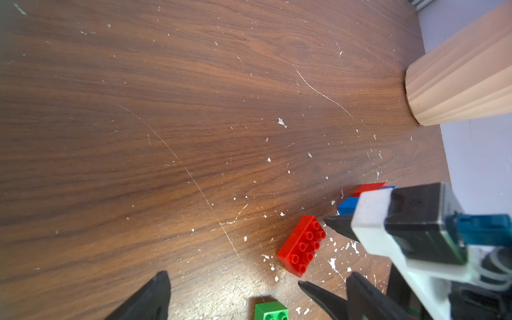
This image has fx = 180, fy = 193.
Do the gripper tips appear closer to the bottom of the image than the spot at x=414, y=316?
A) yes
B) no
B)
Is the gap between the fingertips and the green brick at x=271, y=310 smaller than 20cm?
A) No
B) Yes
B)
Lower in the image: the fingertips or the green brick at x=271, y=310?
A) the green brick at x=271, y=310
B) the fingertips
A)
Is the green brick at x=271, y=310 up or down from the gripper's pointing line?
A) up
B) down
B)
